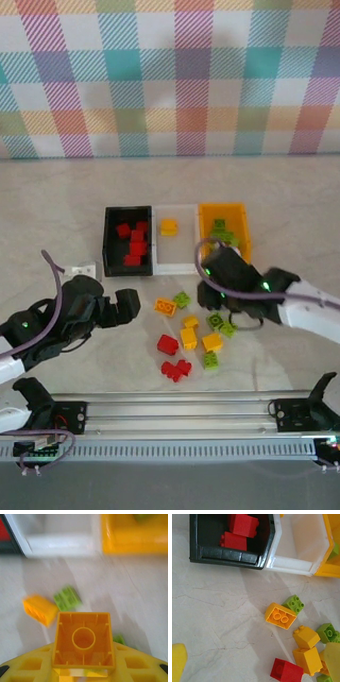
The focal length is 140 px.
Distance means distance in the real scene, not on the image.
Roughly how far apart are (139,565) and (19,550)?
0.585 feet

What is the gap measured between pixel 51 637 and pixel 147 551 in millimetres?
187

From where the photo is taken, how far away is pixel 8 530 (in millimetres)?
185

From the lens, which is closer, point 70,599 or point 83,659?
point 83,659

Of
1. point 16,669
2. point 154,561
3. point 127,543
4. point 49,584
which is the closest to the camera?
point 16,669

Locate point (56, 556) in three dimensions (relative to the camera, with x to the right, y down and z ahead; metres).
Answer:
(-0.046, -0.070, 0.231)

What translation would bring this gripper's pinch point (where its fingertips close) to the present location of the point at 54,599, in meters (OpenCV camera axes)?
(-0.043, -0.033, 0.111)

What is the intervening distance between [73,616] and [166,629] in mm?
156

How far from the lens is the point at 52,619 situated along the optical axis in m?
0.209

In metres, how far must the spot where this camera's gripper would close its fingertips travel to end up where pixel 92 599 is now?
0.123

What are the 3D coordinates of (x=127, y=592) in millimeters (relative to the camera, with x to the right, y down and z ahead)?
(63, -8, 198)

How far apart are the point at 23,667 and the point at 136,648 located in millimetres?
168

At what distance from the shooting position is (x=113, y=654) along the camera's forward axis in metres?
0.067

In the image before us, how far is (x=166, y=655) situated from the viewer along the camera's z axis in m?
0.181

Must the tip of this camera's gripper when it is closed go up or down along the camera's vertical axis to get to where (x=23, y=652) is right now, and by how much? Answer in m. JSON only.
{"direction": "down", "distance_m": 0.060}

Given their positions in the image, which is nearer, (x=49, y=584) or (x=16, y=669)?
(x=16, y=669)

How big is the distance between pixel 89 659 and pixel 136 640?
0.444ft

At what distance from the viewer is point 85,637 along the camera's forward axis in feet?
0.273

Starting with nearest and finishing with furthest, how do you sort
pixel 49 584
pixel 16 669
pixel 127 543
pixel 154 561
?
1. pixel 16 669
2. pixel 127 543
3. pixel 154 561
4. pixel 49 584

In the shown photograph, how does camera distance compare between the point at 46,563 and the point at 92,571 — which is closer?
the point at 92,571

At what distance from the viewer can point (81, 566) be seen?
219 mm

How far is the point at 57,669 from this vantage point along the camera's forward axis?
6.2cm

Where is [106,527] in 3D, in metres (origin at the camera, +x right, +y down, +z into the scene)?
(0.025, -0.078, 0.152)

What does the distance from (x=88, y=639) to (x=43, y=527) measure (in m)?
0.222

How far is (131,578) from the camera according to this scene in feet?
0.648

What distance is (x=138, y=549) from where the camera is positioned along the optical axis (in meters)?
0.164

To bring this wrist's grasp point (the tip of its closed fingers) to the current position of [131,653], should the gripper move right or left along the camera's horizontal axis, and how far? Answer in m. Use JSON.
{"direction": "right", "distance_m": 0.026}
